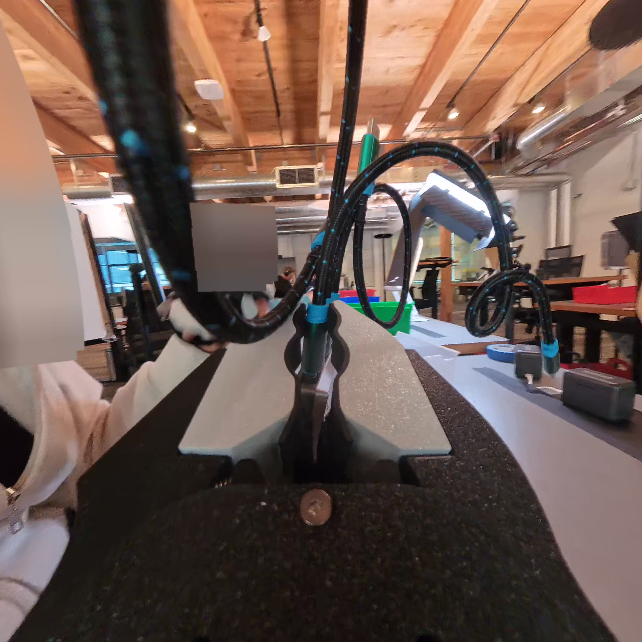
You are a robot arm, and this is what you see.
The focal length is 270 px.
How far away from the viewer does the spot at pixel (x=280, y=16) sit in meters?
About 2.53 m.

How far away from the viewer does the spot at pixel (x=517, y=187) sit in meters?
About 4.85 m.

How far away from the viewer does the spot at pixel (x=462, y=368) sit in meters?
About 0.67 m.

